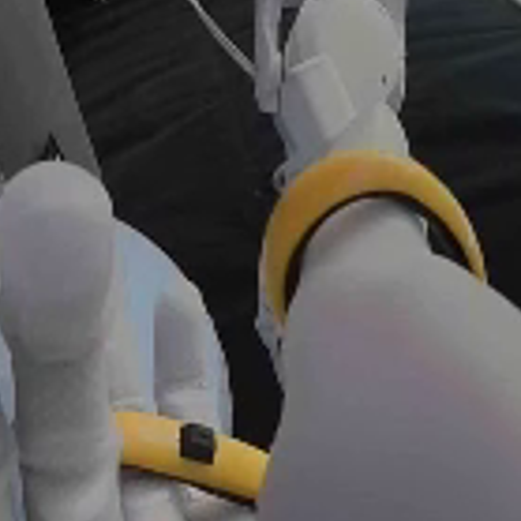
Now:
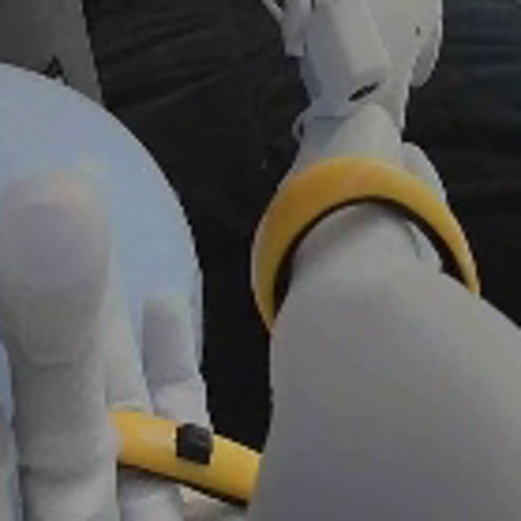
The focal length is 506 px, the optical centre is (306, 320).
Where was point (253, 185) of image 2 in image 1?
[248, 214]
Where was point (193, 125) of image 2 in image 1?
[183, 162]
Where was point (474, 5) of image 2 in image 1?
out of view
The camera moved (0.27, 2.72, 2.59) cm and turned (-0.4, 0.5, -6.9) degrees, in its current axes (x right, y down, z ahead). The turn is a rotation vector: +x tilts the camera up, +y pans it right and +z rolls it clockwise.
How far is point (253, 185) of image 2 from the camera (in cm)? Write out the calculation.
Match in image 1: (248, 214)
Lens distortion: too large to triangulate
Depth ≈ 124.5 cm
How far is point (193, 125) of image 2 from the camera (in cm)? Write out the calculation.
Match in image 1: (183, 162)
Lens distortion: too large to triangulate
Depth ≈ 139.8 cm
